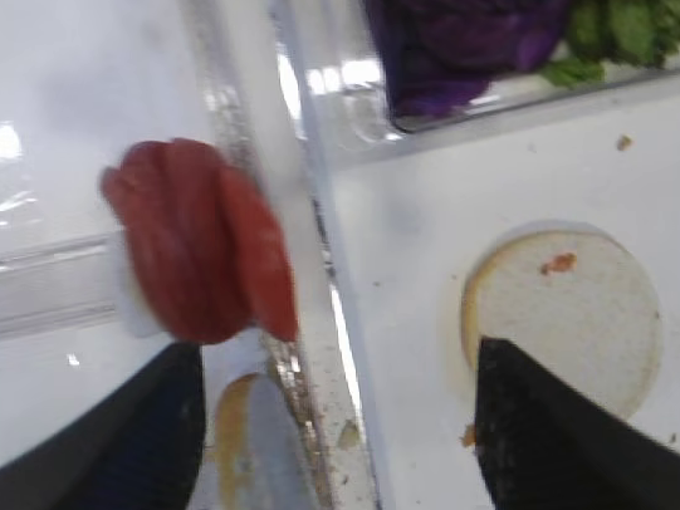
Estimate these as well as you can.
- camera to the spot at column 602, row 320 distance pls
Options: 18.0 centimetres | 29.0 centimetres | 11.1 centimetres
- 29.0 centimetres
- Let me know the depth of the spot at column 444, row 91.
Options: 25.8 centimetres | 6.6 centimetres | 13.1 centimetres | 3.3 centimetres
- 25.8 centimetres
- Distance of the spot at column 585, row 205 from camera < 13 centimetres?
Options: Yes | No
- No
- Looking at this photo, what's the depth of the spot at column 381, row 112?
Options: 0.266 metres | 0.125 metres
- 0.266 metres
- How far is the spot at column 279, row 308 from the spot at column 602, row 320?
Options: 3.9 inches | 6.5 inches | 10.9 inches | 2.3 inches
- 6.5 inches
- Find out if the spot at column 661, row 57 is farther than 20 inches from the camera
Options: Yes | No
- No
